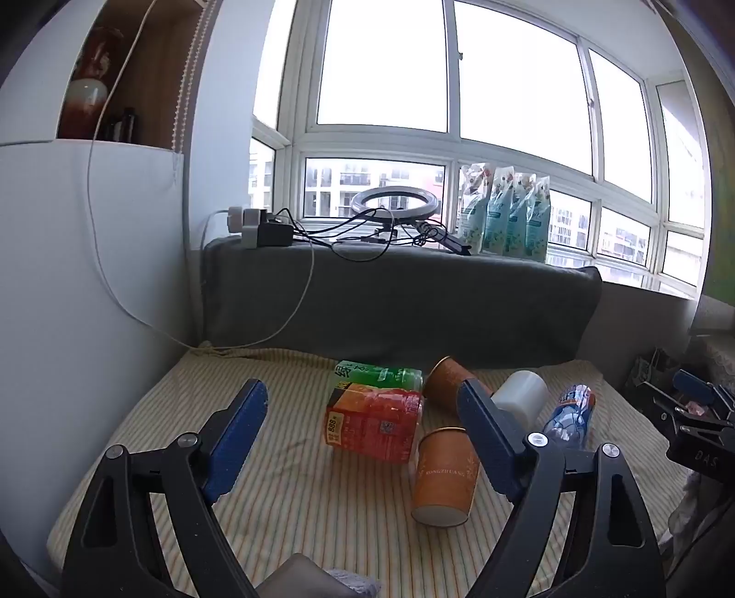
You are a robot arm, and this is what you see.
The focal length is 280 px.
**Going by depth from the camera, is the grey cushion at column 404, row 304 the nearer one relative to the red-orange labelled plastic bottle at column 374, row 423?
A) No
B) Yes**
A

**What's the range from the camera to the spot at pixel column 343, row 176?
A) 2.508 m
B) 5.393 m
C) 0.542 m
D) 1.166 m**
D

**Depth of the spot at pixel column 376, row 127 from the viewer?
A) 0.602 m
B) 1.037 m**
B

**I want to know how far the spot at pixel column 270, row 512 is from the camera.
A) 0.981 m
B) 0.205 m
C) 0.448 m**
B

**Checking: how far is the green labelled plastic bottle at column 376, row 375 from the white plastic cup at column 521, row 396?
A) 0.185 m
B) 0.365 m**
A

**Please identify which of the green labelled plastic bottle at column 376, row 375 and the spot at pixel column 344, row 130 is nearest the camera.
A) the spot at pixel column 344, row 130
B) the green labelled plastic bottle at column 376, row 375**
B

